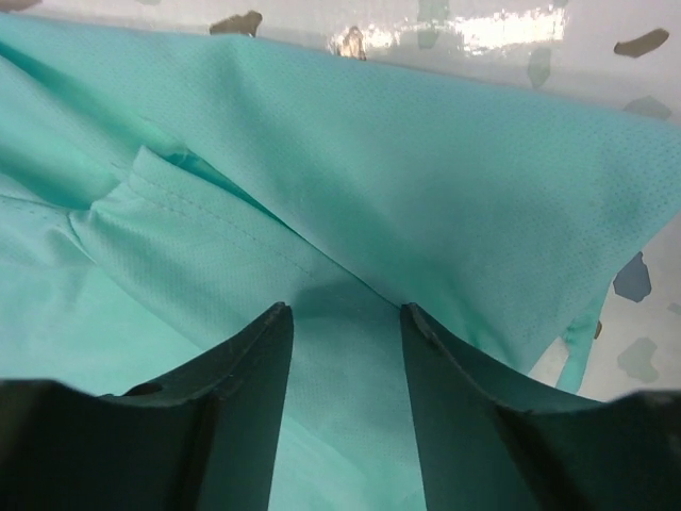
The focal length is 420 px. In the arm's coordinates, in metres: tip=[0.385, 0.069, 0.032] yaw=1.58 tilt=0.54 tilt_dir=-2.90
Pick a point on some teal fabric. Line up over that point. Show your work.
Teal fabric: at (195, 181)
Going straight down, the gripper lands at: (349, 299)
Gap right in the picture ≈ -0.057 m
Gap up in the picture ≈ 0.044 m
Picture right, in the arm's axes = (cos(yaw), sin(yaw)) = (cos(1.58), sin(1.58)) = (-0.009, 1.000)
Picture up, in the arm's axes = (-sin(yaw), cos(yaw)) = (-1.000, -0.009)
Move = gap right × picture right + gap up × picture up = -0.057 × (-0.009, 1.000) + 0.044 × (-1.000, -0.009) = (-0.043, -0.057) m
New position = tip + move = (0.385, 0.069) + (-0.043, -0.057) = (0.342, 0.012) m
Length of the move = √((-0.043)² + (-0.057)²) = 0.071 m
Lined up already (within 0.02 m)? 0.071 ≥ 0.02, so no
